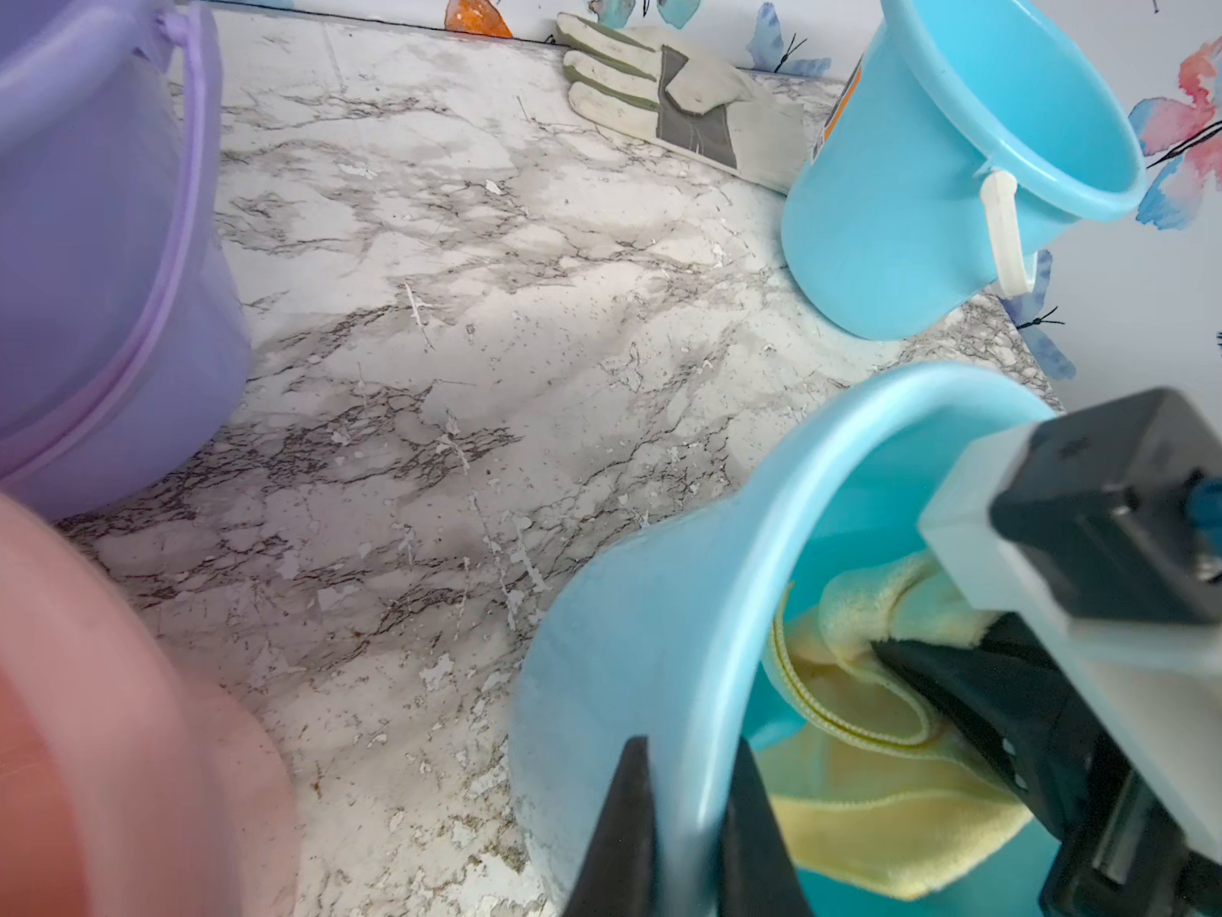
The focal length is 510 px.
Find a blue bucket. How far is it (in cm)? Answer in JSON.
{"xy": [898, 192], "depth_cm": 34.1}
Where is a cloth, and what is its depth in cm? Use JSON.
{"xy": [934, 823], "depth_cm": 16.6}
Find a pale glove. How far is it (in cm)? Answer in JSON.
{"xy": [659, 90], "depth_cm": 47.7}
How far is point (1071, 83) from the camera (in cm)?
37.9
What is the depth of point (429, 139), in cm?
36.9
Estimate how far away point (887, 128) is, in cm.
32.8
